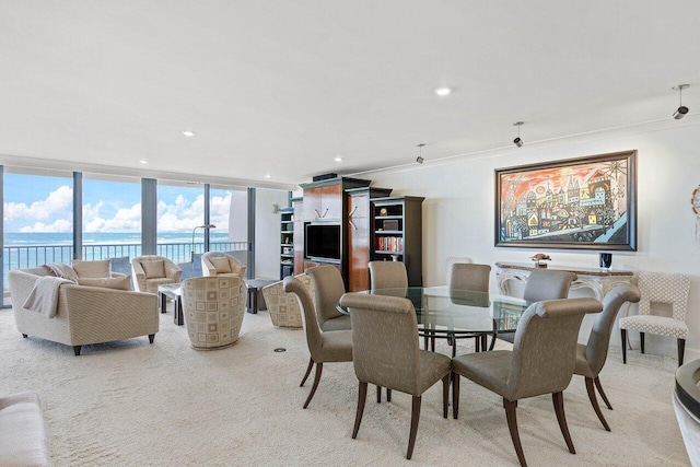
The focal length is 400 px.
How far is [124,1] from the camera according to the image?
1921mm

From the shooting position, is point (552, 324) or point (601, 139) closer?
point (552, 324)

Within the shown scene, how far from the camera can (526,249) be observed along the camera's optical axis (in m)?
5.08

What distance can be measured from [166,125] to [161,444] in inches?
121

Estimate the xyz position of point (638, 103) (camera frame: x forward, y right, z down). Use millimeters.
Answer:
(3398, 2467, -1114)

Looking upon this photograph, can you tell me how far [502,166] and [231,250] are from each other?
6.55 m

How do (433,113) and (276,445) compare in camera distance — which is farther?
(433,113)

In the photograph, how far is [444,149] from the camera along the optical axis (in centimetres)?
531

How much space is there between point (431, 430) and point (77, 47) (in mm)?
3216

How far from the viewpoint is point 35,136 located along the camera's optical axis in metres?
4.63

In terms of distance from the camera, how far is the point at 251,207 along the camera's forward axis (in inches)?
353

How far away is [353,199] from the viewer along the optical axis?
6703 millimetres

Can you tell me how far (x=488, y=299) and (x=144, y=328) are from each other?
3567 mm

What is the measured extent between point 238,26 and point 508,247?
14.0 feet

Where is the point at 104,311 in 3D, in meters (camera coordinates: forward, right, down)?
(4.00, -2.48, 0.78)

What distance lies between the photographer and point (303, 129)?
432 centimetres

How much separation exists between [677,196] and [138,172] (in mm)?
7602

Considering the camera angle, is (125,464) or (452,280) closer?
(125,464)

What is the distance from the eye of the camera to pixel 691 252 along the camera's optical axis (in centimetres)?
387

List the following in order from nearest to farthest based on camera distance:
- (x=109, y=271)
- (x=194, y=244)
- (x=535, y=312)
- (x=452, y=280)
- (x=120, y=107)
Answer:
(x=535, y=312), (x=120, y=107), (x=452, y=280), (x=109, y=271), (x=194, y=244)

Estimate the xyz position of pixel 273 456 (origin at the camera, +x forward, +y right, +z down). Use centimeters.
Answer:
(220, -42, 123)

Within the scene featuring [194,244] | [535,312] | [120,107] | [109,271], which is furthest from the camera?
[194,244]

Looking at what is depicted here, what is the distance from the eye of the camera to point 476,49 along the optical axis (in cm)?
242
